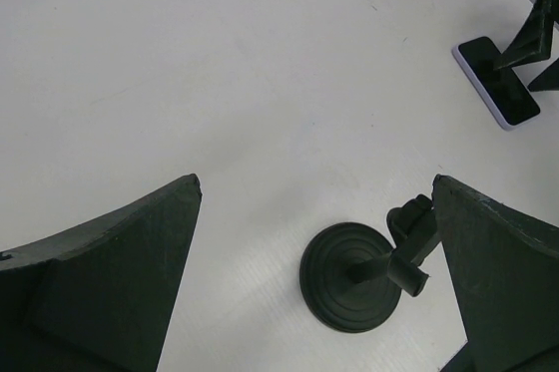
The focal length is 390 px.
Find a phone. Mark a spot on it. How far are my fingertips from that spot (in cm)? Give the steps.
Where the fingertips would meet: pixel (315, 184), depth ≈ 14.9 cm
Phone: pixel (500, 88), depth ≈ 56.9 cm
Forward = object depth − fingertip depth = 56.9 − 14.9 = 42.0 cm
Right of the fingertips ≈ 26.5 cm
Down from the fingertips ≈ -9.1 cm
Distance = √(forward² + right² + down²) = √(42.0² + 26.5² + (-9.1)²) = 50.5 cm
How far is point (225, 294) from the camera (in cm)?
38.6
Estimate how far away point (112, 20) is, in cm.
47.8
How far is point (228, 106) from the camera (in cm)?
46.9
